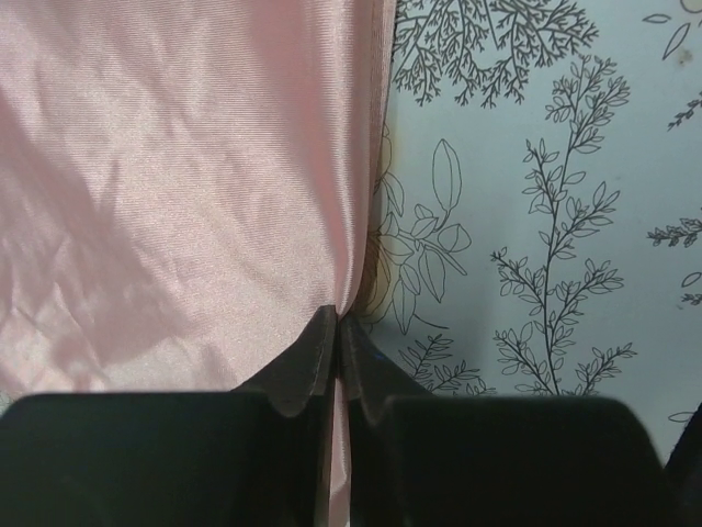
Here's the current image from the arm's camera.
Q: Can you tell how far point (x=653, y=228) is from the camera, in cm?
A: 11.3 cm
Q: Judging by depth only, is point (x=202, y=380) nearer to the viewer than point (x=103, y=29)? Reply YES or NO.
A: NO
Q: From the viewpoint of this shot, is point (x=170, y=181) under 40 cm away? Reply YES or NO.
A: YES
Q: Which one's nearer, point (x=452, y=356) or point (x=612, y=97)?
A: Point (x=612, y=97)
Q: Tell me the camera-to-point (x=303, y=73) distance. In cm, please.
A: 12.6 cm
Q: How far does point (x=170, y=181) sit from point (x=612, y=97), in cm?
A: 13.6 cm
